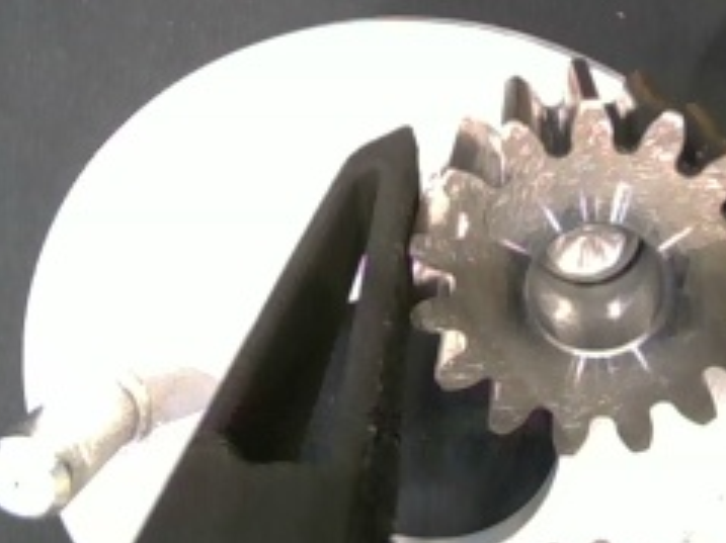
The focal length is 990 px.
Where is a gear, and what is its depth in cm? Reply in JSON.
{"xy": [596, 219], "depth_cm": 10.7}
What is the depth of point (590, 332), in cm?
11.2
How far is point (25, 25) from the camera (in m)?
0.163
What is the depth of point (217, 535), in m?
0.071
